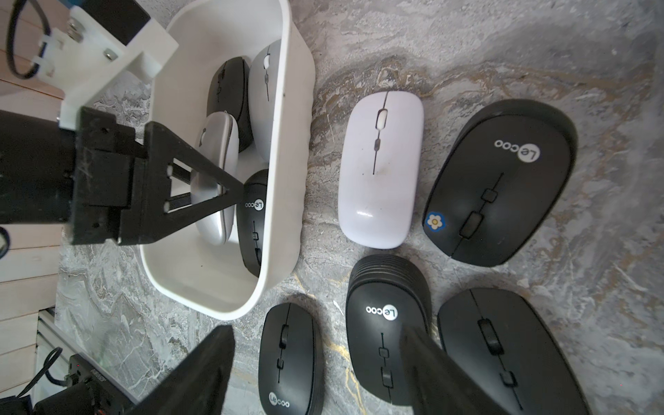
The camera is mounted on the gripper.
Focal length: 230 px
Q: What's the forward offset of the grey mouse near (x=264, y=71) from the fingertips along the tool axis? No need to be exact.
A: 185 mm
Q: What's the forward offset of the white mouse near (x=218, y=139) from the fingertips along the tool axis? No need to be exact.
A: 127 mm
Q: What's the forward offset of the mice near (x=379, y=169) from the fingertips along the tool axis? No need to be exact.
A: 97 mm
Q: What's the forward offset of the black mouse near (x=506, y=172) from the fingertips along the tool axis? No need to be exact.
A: 62 mm
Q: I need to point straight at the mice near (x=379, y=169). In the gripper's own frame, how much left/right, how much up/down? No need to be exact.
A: right: 42 mm, up: 35 mm
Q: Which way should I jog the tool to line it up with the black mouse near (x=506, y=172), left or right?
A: right
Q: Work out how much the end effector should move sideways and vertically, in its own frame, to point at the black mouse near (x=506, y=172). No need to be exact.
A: right: 104 mm, up: 45 mm
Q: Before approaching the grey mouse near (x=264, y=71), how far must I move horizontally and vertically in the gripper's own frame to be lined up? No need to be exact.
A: left: 53 mm, up: 95 mm
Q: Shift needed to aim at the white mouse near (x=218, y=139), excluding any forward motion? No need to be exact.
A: left: 83 mm, up: 48 mm
